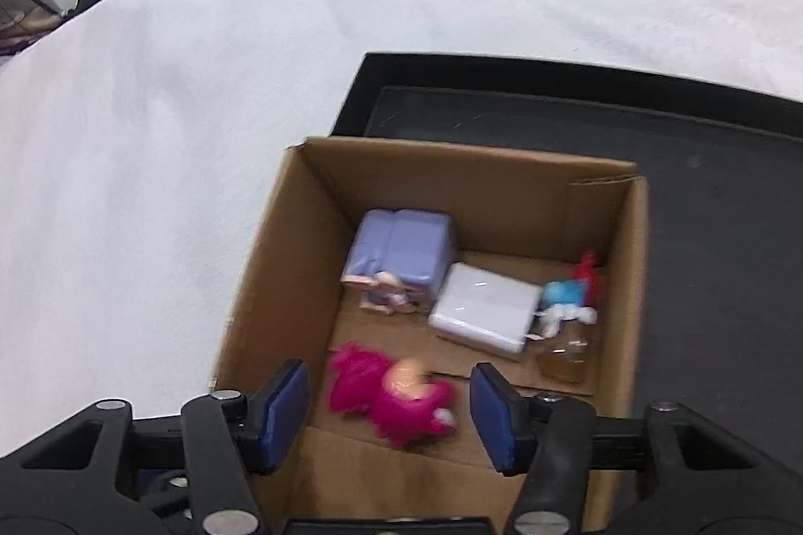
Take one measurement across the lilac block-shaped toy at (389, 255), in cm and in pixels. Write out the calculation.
Real size ~ 4.8 cm
Endpoints: (353, 243), (445, 274)
Apparent size = sqrt((445 - 353)**2 + (274 - 243)**2) = 97 px
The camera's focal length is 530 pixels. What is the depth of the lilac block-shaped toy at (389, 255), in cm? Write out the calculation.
Distance from the camera = focal length * real size / apparent size = 530 * 4.8 / 97 = 26.2 cm
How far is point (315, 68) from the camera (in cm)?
41.6
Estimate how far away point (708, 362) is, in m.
0.243
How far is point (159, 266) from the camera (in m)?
0.370
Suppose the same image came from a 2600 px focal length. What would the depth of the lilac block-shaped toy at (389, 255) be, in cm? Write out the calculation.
Distance from the camera = focal length * real size / apparent size = 2600 * 4.8 / 97 = 128.7 cm
